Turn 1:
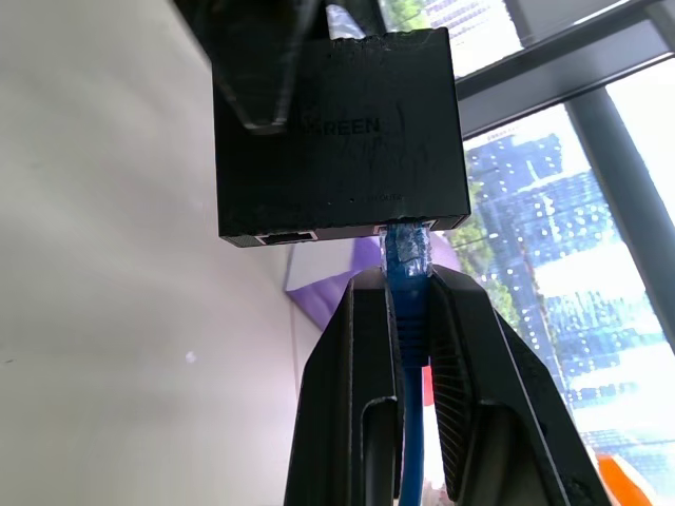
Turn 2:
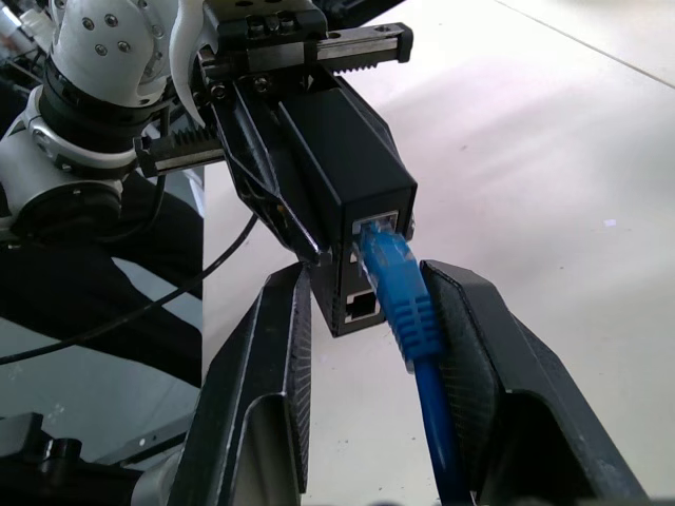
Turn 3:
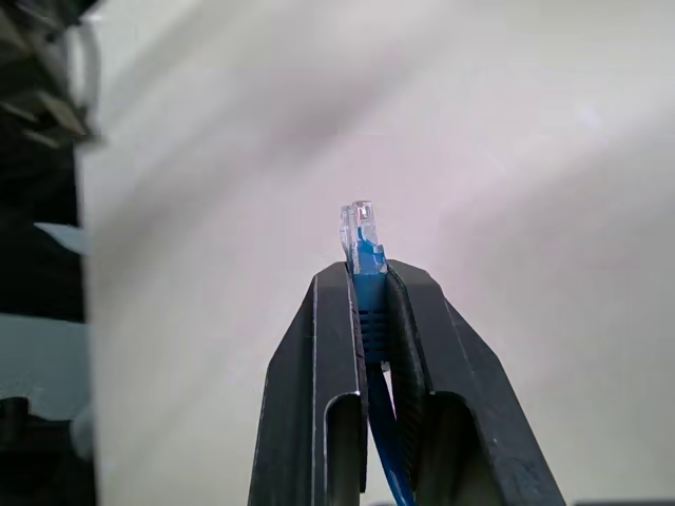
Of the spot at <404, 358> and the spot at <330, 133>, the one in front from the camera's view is the spot at <404, 358>.
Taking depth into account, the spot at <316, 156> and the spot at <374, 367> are 163 millimeters apart.
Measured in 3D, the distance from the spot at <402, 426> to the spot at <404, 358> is 11 millimeters.
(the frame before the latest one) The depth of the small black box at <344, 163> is 97 millimeters.
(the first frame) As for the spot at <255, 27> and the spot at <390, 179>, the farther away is the spot at <390, 179>.
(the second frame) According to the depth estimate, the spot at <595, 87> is 289 millimeters from the camera.
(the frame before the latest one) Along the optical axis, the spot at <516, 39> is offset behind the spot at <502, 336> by 303 millimeters.
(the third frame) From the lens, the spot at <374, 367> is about 80 millimeters away.
